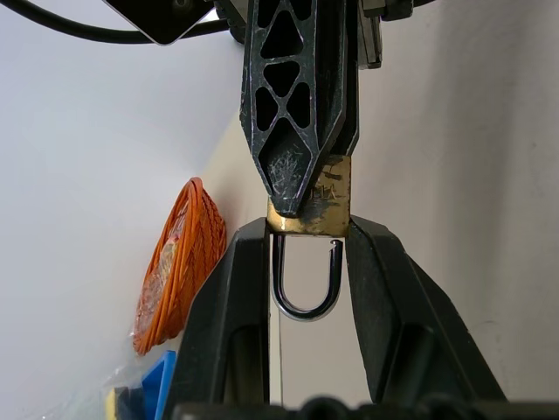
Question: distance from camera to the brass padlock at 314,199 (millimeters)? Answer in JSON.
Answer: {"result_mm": 88}

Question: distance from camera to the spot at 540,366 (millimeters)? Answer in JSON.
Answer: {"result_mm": 127}

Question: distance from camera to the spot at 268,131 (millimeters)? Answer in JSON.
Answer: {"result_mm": 84}

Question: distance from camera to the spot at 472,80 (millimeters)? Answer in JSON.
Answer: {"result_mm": 196}

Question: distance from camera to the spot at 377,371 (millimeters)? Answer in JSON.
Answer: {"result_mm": 69}

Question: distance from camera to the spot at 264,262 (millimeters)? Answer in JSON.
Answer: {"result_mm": 72}

